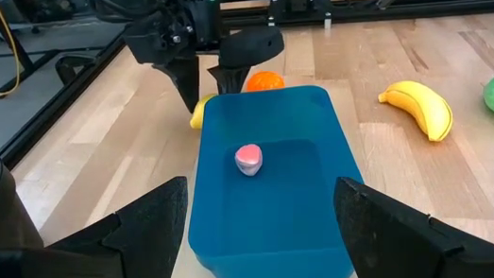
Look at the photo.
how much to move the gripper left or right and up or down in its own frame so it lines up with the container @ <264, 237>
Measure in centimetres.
The sideways and vertical offset from the gripper's axis to the container @ <264, 237> is 1.5 centimetres right and 11.7 centimetres down.
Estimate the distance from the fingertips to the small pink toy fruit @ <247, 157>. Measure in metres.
The fingertips are 0.201 metres from the small pink toy fruit @ <247, 157>.
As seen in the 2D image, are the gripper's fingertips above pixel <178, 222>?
Yes.
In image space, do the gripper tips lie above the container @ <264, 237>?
Yes.
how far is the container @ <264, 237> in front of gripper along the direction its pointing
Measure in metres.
Roughly 0.125 metres ahead of the tips.
